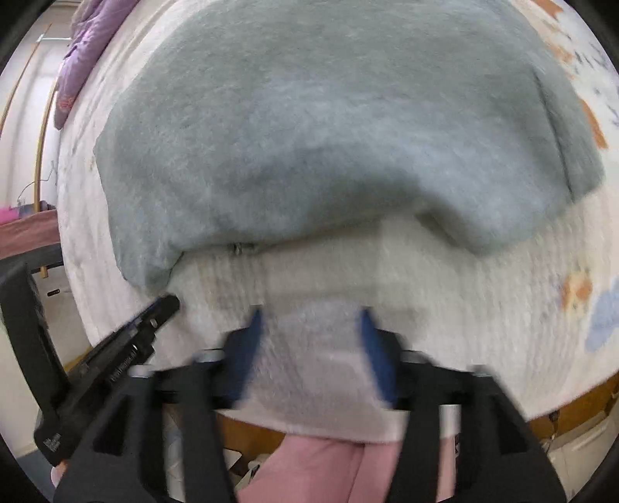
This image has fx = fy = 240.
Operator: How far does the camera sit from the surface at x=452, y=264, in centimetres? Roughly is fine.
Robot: 13 cm
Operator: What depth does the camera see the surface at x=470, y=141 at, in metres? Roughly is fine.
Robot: 0.11 m
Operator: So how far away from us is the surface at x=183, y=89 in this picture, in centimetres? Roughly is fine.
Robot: 16 cm
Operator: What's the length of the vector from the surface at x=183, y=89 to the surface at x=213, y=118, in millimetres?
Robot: 59 mm
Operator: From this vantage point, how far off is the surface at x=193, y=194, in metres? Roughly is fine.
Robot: 0.18 m
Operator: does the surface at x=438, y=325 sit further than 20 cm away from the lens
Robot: No
